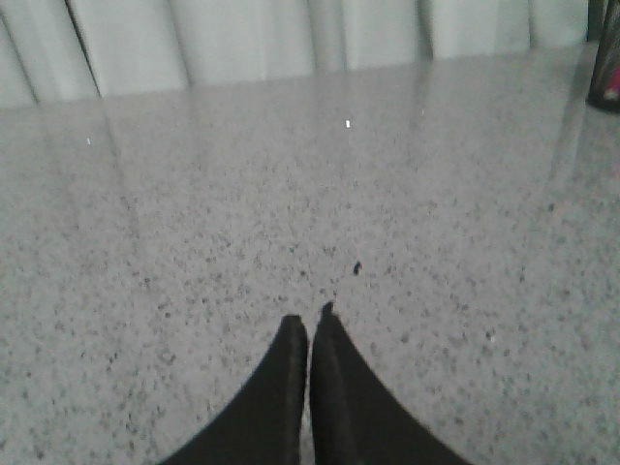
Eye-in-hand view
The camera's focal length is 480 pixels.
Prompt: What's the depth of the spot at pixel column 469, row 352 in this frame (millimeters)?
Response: 186

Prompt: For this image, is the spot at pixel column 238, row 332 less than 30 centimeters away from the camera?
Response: yes

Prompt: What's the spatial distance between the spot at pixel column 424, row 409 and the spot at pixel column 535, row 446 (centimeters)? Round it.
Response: 3

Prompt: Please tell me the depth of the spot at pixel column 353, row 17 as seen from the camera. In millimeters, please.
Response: 569

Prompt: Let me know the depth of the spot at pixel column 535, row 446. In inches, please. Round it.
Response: 6

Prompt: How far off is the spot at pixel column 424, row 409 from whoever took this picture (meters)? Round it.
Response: 0.17

